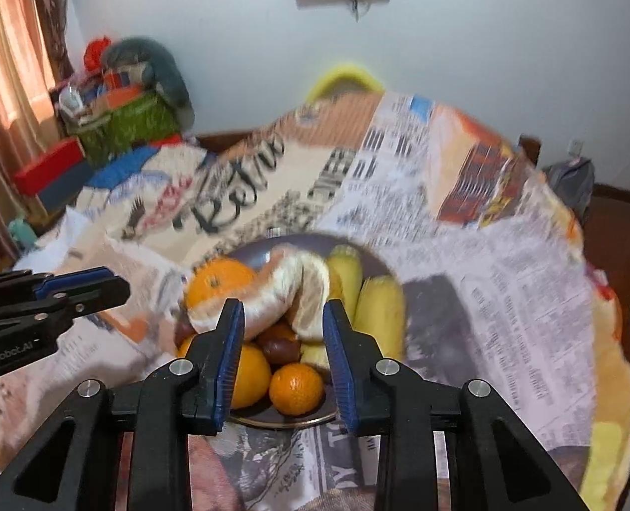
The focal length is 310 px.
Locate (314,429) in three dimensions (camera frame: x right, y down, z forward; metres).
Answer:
(0.002, 0.119, 0.187)

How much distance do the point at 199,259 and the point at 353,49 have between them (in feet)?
4.196

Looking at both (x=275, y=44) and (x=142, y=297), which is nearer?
(x=142, y=297)

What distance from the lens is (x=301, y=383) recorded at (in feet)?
0.612

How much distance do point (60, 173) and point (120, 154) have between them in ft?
1.771

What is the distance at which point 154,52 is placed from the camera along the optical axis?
1167 mm

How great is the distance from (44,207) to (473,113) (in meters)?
1.828

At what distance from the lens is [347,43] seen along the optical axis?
1136 millimetres

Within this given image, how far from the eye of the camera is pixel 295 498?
15.1 cm

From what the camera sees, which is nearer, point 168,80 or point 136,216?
point 136,216

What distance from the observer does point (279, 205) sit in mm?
430

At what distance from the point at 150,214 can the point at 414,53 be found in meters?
1.280

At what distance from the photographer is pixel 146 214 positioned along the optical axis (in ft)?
1.344

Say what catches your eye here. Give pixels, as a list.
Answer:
- dark purple plate (385, 268)

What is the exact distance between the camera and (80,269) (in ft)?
1.161

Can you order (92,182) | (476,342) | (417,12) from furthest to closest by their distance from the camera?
(417,12) > (92,182) > (476,342)

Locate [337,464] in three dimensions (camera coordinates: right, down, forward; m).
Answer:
(0.019, 0.136, 0.167)

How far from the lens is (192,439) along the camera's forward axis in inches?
7.13
